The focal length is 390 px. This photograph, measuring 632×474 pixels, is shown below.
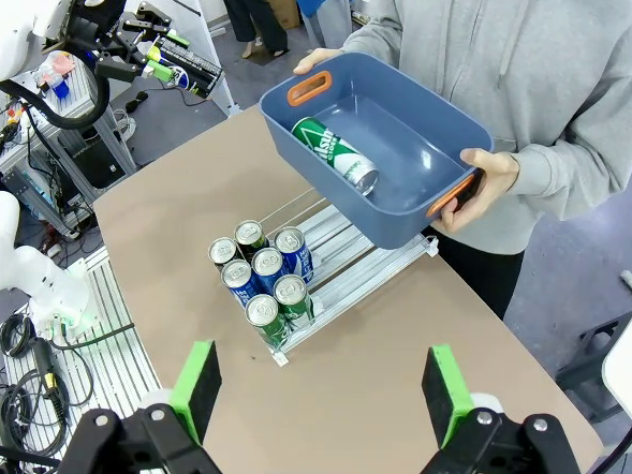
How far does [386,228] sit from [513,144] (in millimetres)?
281

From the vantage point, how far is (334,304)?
71.6cm

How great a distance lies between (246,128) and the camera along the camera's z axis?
1.013 m

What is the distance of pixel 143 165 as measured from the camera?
2.257 metres

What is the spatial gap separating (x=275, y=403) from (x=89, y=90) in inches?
67.68

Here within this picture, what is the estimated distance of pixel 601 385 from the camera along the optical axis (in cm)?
127.7

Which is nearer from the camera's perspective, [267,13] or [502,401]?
[502,401]

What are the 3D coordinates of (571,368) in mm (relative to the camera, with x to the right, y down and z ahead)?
(1010, 512, 1227)

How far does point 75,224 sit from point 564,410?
2347 mm

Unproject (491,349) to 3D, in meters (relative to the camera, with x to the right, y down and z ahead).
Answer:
(0.322, 0.203, 0.635)

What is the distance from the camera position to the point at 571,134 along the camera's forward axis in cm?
48.6

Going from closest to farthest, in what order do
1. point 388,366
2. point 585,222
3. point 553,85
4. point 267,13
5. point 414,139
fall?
point 553,85, point 414,139, point 388,366, point 585,222, point 267,13

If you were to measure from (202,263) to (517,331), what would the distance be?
135.3cm

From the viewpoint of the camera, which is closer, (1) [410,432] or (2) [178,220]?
(1) [410,432]

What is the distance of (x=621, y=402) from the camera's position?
530mm

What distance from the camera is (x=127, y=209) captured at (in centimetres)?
91.3

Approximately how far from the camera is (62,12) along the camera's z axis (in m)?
0.349

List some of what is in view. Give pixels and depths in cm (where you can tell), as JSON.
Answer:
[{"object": "dispenser", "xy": [350, 252], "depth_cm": 76.9}, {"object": "tub", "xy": [385, 209]}]
